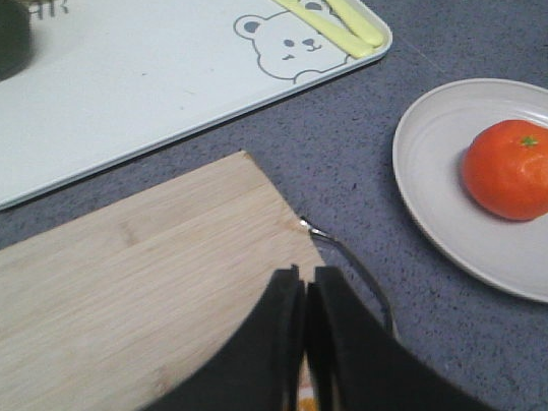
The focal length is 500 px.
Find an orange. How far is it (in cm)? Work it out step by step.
Position in the image: (519, 164)
Edges: (495, 214), (539, 126)
Size in the image = sqrt((539 - 495)**2 + (214 - 126)**2) = 98 px
True size ~ 6.6 cm
Distance from the camera = focal length * true size / size in the image = 500 * 6.6 / 98 = 33.7 cm
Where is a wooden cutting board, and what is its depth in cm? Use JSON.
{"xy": [105, 308], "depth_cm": 28.1}
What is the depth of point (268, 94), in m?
0.412
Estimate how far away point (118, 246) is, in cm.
30.3
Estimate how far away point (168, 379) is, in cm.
26.3
